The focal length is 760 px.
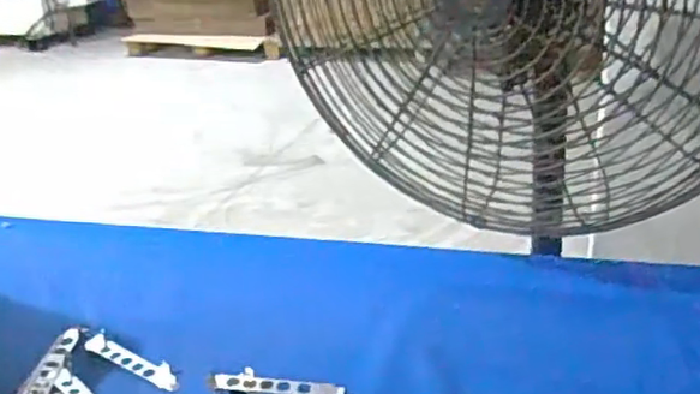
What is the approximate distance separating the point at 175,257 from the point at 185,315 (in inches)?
7.02

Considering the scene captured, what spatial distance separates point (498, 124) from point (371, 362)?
305mm

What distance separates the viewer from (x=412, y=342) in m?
0.746

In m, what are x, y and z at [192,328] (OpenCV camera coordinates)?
(-0.164, 0.137, 0.795)

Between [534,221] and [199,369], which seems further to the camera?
[534,221]

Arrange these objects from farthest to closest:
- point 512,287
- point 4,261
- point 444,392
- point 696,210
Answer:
point 696,210 > point 4,261 > point 512,287 > point 444,392

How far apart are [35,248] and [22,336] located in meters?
0.244

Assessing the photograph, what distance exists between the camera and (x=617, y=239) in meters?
1.188

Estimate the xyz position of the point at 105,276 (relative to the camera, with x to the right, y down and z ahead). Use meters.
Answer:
(-0.303, 0.099, 0.944)

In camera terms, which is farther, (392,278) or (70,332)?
(392,278)

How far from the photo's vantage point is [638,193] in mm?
746

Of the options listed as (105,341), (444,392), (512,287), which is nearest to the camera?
(444,392)

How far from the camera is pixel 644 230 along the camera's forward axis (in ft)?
3.832

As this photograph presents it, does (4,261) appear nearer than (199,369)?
No

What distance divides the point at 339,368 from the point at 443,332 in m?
0.118

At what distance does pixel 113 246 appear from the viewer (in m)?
1.027

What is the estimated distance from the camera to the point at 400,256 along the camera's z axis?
0.958 m

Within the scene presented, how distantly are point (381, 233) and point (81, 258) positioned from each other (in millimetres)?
1689

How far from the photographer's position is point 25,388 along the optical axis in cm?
70.6

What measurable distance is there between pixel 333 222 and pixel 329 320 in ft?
6.550

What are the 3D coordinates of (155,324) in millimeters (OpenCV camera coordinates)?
(-205, 135, 805)

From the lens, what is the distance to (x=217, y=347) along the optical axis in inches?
29.83

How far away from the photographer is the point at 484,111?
84.7 centimetres
